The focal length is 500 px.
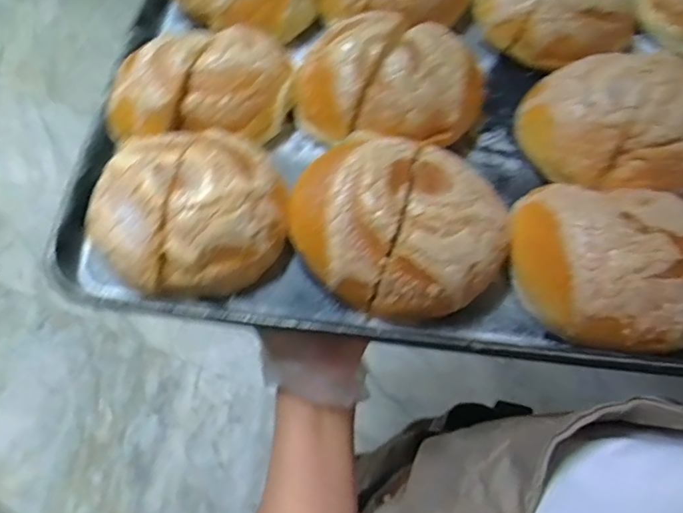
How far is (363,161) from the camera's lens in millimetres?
325

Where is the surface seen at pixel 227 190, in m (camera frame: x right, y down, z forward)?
(-0.072, -0.042, 0.314)

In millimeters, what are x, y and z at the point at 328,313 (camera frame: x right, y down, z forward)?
(-9, 39, 348)

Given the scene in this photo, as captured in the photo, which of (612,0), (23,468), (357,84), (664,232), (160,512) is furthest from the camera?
(23,468)

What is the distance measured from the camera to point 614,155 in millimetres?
360

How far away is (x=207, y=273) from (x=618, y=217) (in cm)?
25.7

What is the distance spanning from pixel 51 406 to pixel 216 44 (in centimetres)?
167.5

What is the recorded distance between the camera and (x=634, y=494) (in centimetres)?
26.0

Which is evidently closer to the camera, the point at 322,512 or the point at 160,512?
the point at 322,512

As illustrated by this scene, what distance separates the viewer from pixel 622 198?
1.084ft

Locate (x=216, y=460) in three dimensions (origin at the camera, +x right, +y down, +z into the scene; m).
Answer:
(-0.359, 0.579, 1.441)

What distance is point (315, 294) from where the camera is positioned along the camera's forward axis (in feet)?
1.158

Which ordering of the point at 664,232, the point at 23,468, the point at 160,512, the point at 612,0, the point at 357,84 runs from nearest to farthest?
the point at 664,232
the point at 357,84
the point at 612,0
the point at 160,512
the point at 23,468

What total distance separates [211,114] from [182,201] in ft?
0.288

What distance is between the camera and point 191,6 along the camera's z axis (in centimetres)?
43.6

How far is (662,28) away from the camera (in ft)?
1.491

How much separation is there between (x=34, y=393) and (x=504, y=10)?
70.59 inches

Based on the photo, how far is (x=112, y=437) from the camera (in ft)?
4.931

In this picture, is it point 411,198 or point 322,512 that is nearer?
point 411,198

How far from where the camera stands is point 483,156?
41.1 centimetres

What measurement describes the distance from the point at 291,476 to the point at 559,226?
255mm

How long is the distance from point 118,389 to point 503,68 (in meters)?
1.475

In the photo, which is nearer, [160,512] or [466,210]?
[466,210]
